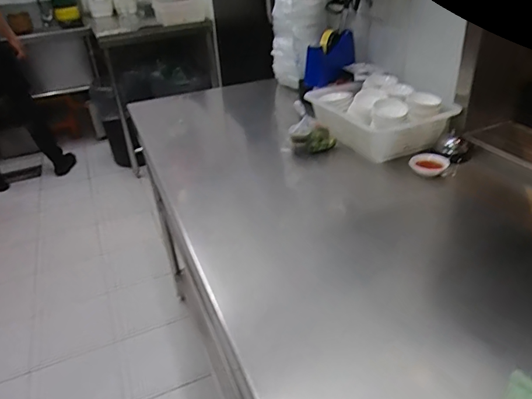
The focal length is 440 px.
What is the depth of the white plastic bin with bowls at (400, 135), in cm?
103.2
